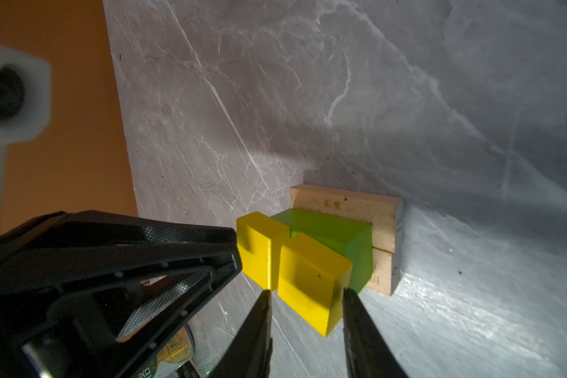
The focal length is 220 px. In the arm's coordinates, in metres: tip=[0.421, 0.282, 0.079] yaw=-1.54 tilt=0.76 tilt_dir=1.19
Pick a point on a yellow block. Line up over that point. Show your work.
Yellow block: at (316, 270)
Spot straight below the gripper: (311, 296)
Offset right in the picture ≈ 0.002 m
Offset up in the picture ≈ 0.012 m
Picture right, in the arm's axes = (cos(yaw), sin(yaw)) = (cos(-1.54), sin(-1.54)) = (0.031, -1.000)
Picture up, in the arm's axes = (-sin(yaw), cos(yaw)) = (1.000, 0.031)
Move = offset right * picture right + offset up * picture up = 0.002 * (0.031, -1.000) + 0.012 * (1.000, 0.031) = (0.012, -0.002) m
New position = tip + move = (0.421, 0.282) + (0.012, -0.002) = (0.433, 0.280) m
Length of the move = sqrt(0.012^2 + (-0.002)^2) = 0.012 m
Lined up before moving (within 0.02 m)? 0.012 < 0.02, so yes
